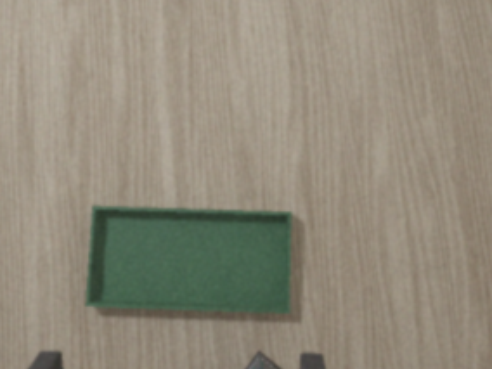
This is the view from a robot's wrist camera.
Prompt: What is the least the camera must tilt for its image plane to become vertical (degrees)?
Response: 87°

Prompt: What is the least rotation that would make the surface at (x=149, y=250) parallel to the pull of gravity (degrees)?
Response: 90°

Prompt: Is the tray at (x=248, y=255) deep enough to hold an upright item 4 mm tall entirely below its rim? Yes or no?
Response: Yes

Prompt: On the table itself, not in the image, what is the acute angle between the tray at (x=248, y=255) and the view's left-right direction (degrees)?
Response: 2°

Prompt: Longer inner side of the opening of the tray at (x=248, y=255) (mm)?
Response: 97 mm

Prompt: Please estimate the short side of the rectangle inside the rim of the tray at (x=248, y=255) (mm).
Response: 46 mm

